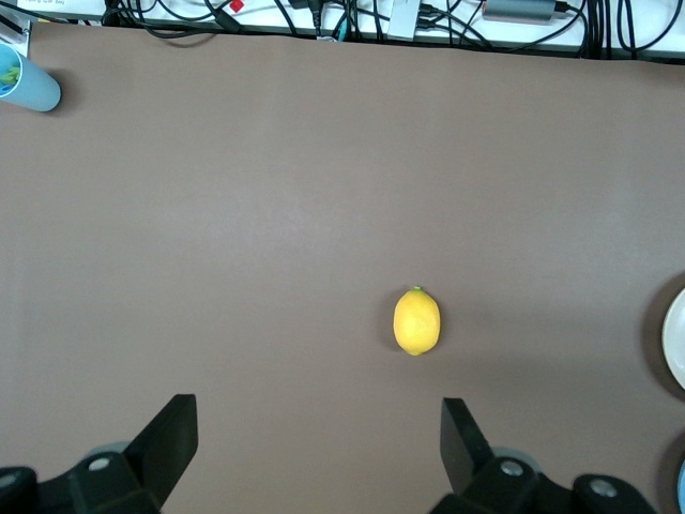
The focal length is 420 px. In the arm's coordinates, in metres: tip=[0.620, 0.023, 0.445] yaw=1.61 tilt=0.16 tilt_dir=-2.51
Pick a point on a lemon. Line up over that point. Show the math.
Lemon: at (417, 313)
Going straight down, the gripper lands at: (366, 316)
Error right in the image ~ 0.069 m
Error up in the image ~ 0.009 m
Image right, in the arm's axes = (cos(yaw), sin(yaw)) = (cos(1.61), sin(1.61)) = (-0.039, 0.999)
Image up, in the arm's axes = (-sin(yaw), cos(yaw)) = (-0.999, -0.039)
Move = error right * image right + error up * image up = 0.069 * (-0.039, 0.999) + 0.009 * (-0.999, -0.039) = (-0.012, 0.069) m
Target = tip + move = (0.620, 0.023) + (-0.012, 0.069) = (0.608, 0.092) m
Distance to move = sqrt((-0.012)**2 + 0.069**2) = 0.070 m
Already lined up (within 0.02 m)? 0.070 >= 0.02, so no
